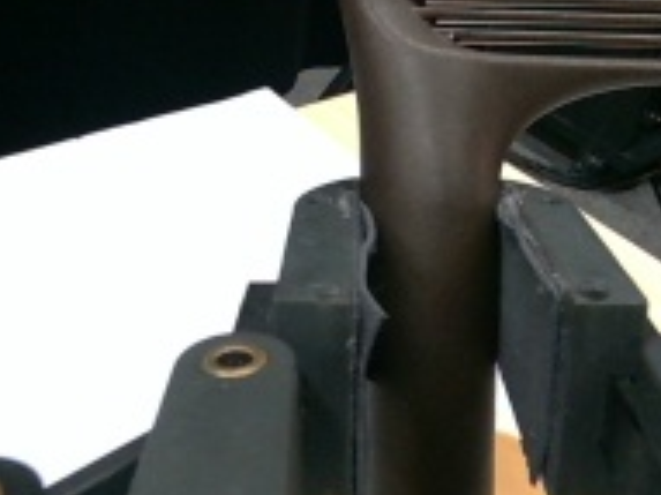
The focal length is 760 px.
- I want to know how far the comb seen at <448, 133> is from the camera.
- Approximately 91 mm.
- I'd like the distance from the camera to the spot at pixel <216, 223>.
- The depth is 361 mm.
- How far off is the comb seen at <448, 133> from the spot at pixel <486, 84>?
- The distance is about 7 mm.
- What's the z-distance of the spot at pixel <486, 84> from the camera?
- The depth is 90 mm.
